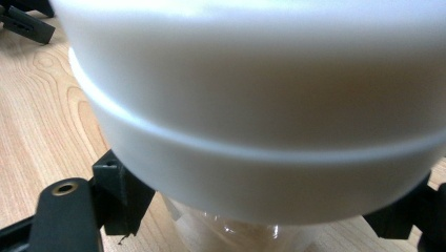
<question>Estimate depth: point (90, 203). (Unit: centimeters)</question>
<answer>6.2 cm</answer>
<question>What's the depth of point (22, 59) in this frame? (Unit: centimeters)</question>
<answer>24.7 cm</answer>
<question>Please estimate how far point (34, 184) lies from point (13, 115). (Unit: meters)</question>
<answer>0.084 m</answer>
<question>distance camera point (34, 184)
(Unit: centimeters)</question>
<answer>14.0 cm</answer>
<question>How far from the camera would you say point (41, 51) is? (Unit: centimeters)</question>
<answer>25.9 cm</answer>
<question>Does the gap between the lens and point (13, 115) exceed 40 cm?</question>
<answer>no</answer>
